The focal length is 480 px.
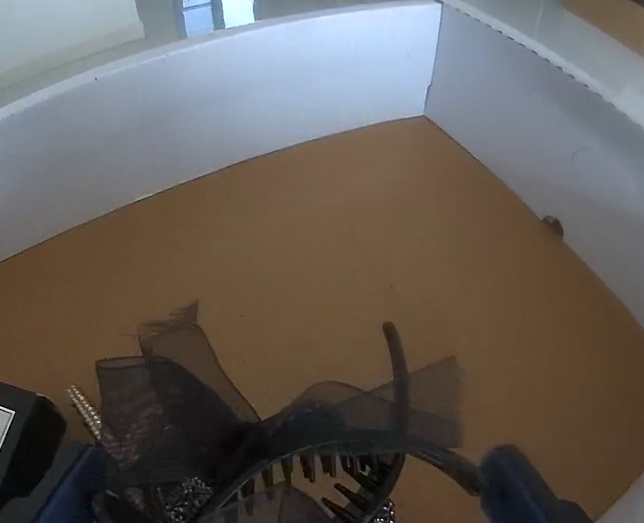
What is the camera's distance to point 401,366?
21.0 centimetres

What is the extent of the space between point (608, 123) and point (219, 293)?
0.232m

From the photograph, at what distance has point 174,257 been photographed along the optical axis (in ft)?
0.860

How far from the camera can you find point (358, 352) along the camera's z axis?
0.226m

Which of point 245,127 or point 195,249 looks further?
point 245,127

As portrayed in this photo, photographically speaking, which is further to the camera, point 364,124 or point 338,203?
point 364,124

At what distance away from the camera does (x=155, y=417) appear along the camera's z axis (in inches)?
3.93

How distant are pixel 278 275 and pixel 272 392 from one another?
6.8 centimetres

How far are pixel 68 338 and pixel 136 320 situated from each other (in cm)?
4.0

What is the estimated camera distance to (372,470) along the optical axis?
3.77 inches

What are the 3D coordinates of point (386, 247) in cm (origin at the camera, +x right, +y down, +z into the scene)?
(3.7, -0.8, 27.0)

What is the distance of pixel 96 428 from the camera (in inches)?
7.34

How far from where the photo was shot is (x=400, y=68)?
0.319 metres

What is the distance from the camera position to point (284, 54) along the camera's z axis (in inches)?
10.57

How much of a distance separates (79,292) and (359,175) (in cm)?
18.8

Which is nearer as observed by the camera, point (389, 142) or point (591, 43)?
point (389, 142)

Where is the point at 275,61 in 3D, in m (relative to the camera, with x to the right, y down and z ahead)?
(-0.026, -0.121, 0.269)

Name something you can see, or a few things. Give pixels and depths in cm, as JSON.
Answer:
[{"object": "box walls", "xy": [142, 107], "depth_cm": 24.6}]
